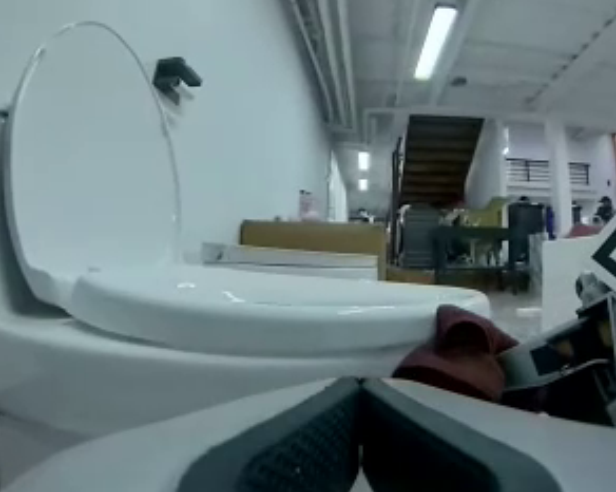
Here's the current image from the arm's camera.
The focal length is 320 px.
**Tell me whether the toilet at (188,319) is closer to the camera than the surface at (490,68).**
Yep

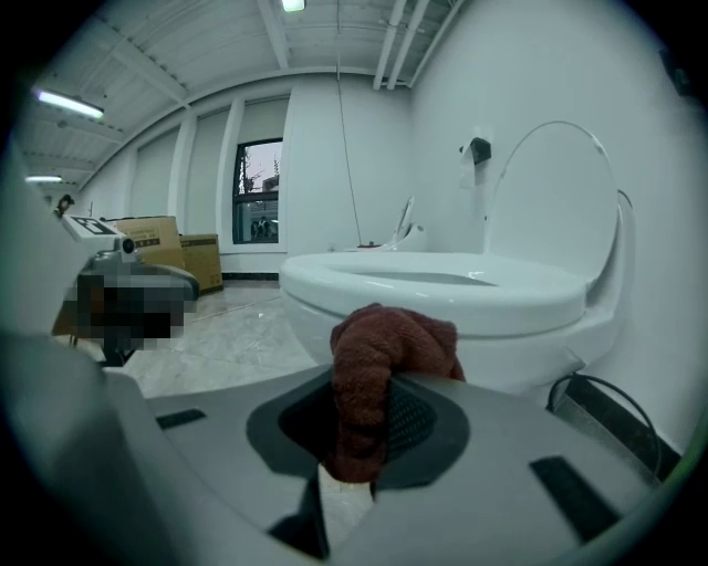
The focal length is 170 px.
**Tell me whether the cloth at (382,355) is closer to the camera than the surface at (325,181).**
Yep

